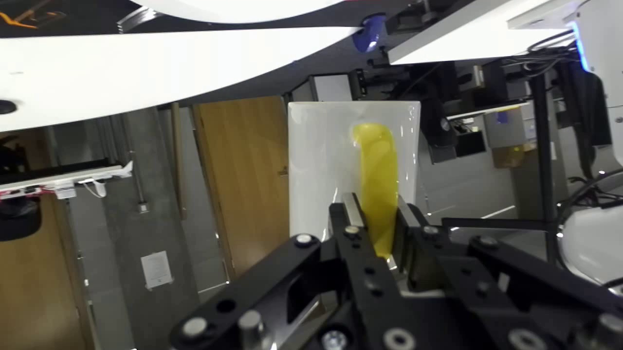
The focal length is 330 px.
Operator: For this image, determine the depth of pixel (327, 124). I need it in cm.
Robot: 16.8 centimetres.
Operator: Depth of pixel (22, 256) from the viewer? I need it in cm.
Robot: 298.0 centimetres.
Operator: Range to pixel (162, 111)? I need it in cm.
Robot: 340.1 centimetres.
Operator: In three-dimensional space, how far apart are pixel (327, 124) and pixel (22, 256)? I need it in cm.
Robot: 386.9 centimetres.
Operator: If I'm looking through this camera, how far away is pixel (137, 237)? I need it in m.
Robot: 3.018 metres.
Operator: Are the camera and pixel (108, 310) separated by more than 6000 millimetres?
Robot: No.
